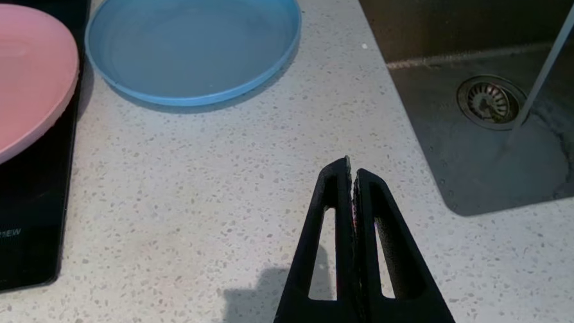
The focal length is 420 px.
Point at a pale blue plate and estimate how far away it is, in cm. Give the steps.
Location: (194, 29)
Endpoints: (87, 52), (300, 16)
Apparent size = sqrt((300 - 87)^2 + (52 - 16)^2) = 216 px
True size: about 19.2 cm
Depth = focal length * true size / apparent size = 420 * 19.2 / 216 = 37.3 cm
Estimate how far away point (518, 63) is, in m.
0.708
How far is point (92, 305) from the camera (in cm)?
26.9
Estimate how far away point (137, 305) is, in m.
0.269
